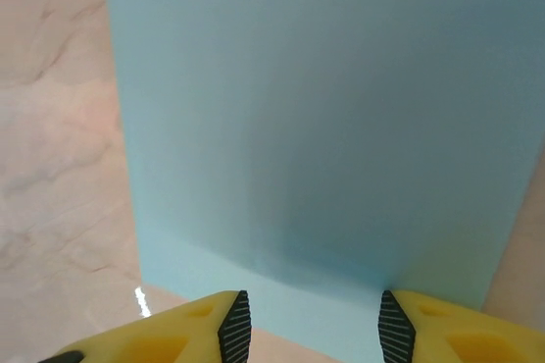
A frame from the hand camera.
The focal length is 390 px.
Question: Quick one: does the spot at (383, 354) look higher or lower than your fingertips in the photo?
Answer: The spot at (383, 354) is lower in the photo.

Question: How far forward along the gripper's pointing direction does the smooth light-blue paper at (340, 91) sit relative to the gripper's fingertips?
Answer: Roughly 0.3 in ahead of the tips.

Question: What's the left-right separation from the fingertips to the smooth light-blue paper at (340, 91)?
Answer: 0.2 in right to line up with the smooth light-blue paper at (340, 91).

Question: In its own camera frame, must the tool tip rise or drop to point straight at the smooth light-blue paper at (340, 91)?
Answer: It's up.

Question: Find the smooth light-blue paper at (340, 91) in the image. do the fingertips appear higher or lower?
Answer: The fingertips are lower in the image.

